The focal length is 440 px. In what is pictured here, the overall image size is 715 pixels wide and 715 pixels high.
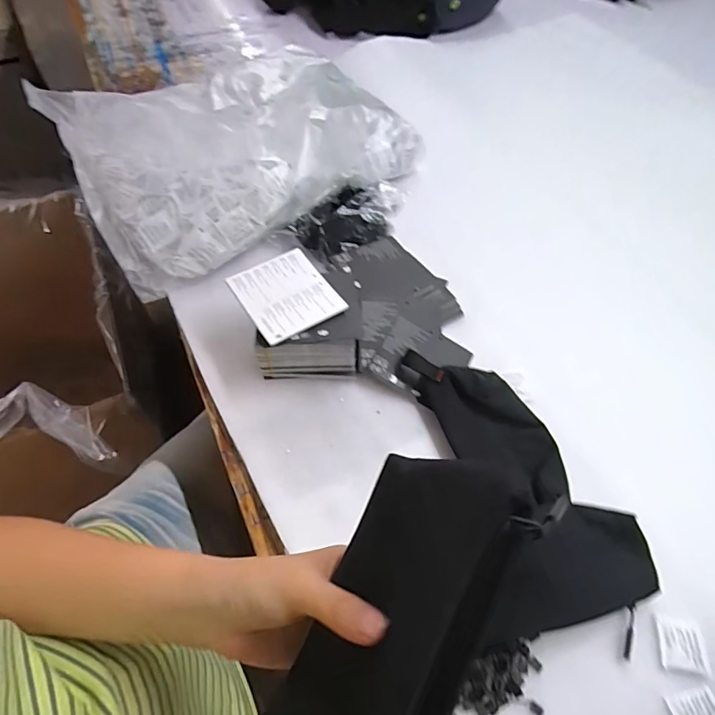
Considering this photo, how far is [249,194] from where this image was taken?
547 millimetres

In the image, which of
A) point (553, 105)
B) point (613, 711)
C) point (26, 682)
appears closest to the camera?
point (26, 682)

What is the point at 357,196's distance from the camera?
0.572 metres

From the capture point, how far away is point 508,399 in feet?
1.487

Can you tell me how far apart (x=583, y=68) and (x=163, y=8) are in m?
1.071

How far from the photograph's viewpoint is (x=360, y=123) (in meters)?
0.630

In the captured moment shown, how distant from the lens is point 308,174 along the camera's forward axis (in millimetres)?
587

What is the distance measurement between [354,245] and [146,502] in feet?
1.259

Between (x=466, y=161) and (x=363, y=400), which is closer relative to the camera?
(x=363, y=400)

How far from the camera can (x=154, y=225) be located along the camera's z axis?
0.532 metres

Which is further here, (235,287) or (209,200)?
(209,200)

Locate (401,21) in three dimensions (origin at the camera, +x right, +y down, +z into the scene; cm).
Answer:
(10.2, -77.9, 102.1)

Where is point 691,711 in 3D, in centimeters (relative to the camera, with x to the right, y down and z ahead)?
(26.4, 27.9, 34.8)

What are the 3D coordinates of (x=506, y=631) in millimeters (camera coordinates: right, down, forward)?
(117, 215, 346)

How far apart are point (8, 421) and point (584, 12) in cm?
157.7

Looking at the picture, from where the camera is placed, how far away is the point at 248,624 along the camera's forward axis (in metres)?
0.245

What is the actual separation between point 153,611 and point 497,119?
1.400m

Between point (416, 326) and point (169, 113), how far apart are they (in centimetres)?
42.2

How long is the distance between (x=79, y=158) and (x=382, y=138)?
16.23 inches

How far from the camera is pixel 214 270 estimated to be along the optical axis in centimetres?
54.9

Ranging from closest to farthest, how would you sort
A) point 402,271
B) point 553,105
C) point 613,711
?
point 613,711
point 402,271
point 553,105

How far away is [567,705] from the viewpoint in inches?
13.68
